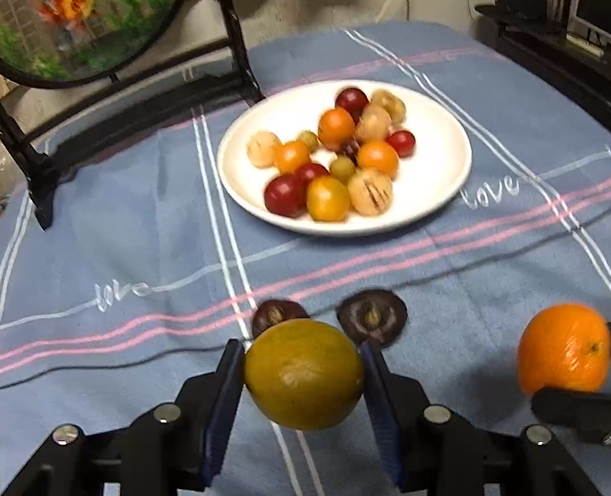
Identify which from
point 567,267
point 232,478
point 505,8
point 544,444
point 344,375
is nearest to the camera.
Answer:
point 544,444

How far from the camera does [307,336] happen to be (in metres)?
0.107

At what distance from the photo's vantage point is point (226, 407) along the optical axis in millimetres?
88

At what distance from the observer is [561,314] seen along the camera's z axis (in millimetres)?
114

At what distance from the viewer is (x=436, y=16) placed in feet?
3.432

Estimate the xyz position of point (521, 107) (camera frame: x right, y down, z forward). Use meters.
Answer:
(0.292, -0.193, 0.383)

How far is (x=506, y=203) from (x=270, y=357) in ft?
0.957

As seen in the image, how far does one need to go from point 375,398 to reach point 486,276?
206mm

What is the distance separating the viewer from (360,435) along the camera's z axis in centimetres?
20.3

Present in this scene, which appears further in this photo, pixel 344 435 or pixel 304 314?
pixel 304 314

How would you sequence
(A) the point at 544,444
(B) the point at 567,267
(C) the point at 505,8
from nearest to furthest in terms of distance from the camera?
(A) the point at 544,444
(B) the point at 567,267
(C) the point at 505,8

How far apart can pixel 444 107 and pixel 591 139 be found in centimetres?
21.7

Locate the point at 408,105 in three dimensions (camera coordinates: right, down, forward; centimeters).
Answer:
(12.5, -17.3, 38.7)

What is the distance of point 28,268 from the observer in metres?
0.331

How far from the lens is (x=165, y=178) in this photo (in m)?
0.387

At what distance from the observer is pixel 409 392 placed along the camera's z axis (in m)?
0.089

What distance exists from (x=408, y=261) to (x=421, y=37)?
0.489 m

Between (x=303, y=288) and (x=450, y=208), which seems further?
(x=450, y=208)

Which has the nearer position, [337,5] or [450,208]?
[450,208]

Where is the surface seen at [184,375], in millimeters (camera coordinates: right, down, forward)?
(-90, 95, 239)

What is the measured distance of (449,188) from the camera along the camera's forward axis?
0.276 metres

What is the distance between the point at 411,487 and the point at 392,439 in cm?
1.4

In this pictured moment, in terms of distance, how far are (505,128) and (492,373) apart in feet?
0.978
